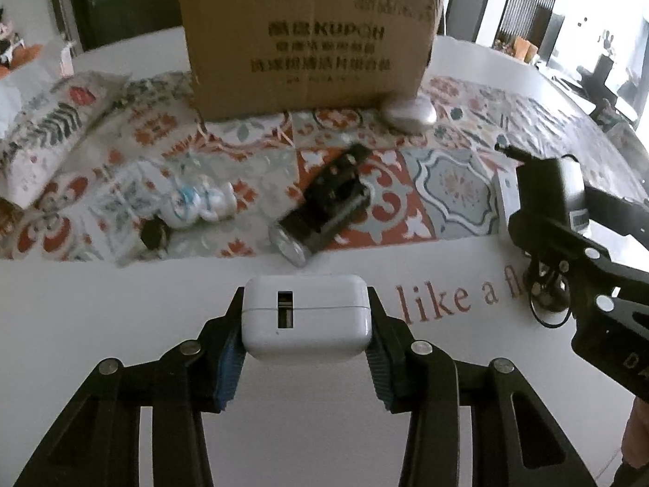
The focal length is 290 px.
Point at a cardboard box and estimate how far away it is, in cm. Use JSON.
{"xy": [281, 35], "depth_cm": 20.1}
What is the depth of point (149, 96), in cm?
29.4
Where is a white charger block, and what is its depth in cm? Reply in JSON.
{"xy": [294, 318], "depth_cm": 8.6}
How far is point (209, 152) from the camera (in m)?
0.23
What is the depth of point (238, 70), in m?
0.22
